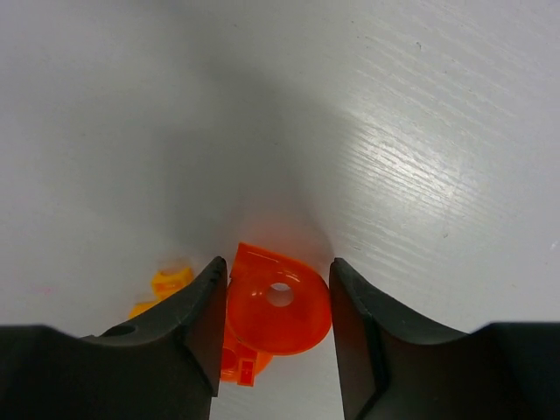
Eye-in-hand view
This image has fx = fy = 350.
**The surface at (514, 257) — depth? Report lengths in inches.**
6.0

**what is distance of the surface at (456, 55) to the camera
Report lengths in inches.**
5.0

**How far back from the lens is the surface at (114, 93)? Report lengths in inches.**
5.3

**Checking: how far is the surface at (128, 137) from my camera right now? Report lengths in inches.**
5.5

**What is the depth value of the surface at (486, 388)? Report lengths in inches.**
1.6

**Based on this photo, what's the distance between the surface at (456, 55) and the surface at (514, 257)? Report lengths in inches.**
3.6

